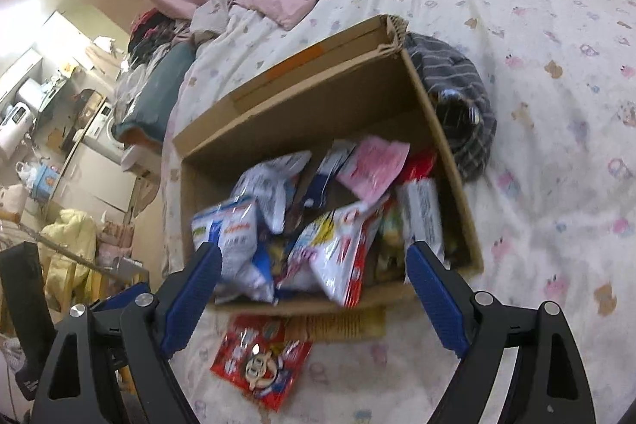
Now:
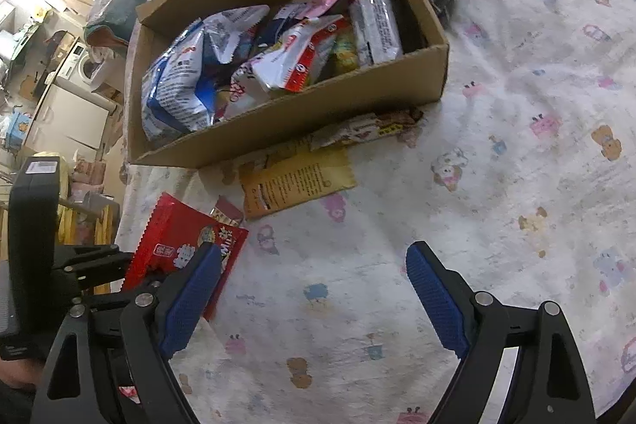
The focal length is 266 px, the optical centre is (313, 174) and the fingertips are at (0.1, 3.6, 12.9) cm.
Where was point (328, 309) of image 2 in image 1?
out of view
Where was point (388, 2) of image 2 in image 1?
[433, 190]
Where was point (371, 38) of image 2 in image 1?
[417, 232]
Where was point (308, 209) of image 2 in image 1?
[356, 354]
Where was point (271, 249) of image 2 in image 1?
[324, 381]
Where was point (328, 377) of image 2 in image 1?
out of view
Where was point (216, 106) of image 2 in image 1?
[273, 272]
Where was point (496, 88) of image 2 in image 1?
[521, 243]
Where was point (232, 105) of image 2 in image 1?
[289, 279]
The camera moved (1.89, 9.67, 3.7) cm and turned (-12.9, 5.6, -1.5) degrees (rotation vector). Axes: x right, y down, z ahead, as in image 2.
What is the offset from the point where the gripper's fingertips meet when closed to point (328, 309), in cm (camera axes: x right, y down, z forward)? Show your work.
Same point in image 1: out of view, so can't triangulate
Depth by eye ≈ 17.2 cm
Right of the camera ≈ 1.0 cm
Down from the camera ≈ 9.6 cm
From the fingertips = (right, down, depth) - fingertips = (1.0, 9.6, 17.2) - (0.1, 3.6, 12.9) = (0.9, 6.0, 4.3) cm
Between the fingers? no
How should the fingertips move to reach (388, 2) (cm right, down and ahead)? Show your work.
Same point in image 1: (433, 190)
Lens distortion: too large to triangulate
Depth by eye ≈ 15.7 cm
Right of the camera ≈ 5.4 cm
Down from the camera ≈ -12.3 cm
From the fingertips = (right, down, depth) - fingertips = (5.4, -12.3, 15.7) - (0.1, 3.6, 12.9) = (5.3, -15.9, 2.8) cm
Between the fingers? no
